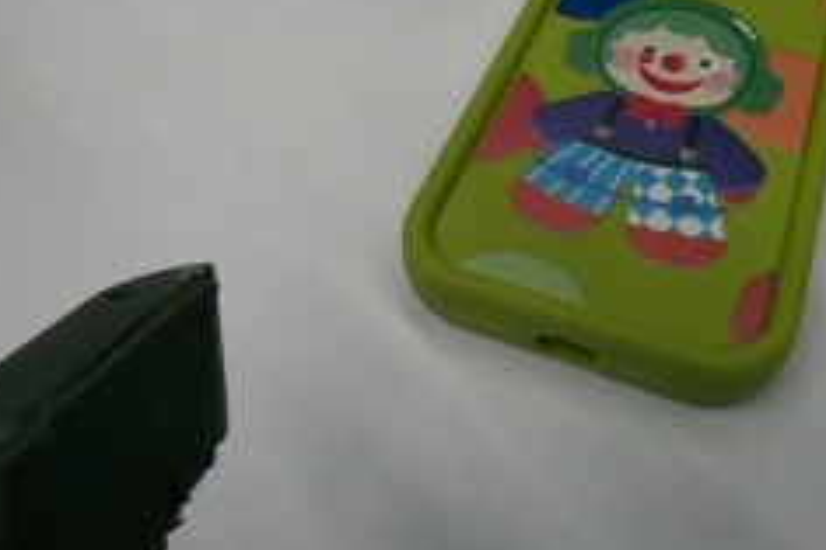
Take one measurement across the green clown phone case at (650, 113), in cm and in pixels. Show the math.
Physical size ≈ 7.3 cm
Endpoints: (496, 62), (825, 172)
Size in the image = √((825 − 496)² + (172 − 62)²) = 347 px
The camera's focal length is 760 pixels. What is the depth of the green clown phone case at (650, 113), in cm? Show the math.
Depth = focal length × physical size ÷ size in the image = 760 × 7.3 ÷ 347 = 16.0 cm
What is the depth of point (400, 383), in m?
0.139
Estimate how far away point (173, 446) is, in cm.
7.5
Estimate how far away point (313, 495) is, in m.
0.128
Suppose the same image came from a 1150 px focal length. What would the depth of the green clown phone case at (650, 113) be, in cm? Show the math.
Depth = focal length × physical size ÷ size in the image = 1150 × 7.3 ÷ 347 = 24.2 cm
